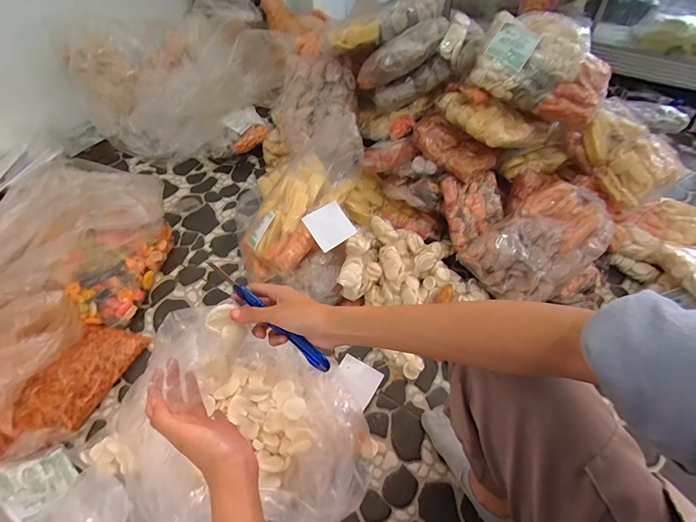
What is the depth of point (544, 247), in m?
0.731
